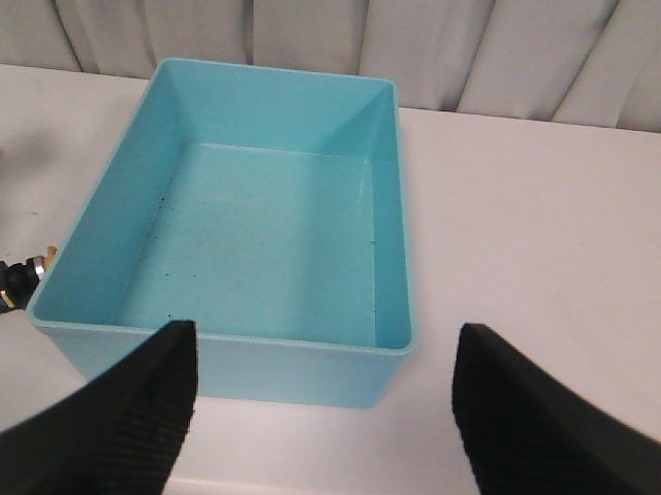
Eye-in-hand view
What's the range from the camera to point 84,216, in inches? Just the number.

14.2

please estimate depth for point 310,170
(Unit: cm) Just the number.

56.3

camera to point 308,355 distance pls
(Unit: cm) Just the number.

32.6

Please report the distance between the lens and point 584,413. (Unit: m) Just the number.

0.078

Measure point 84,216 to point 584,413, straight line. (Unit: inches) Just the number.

13.9

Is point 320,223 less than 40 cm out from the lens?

No

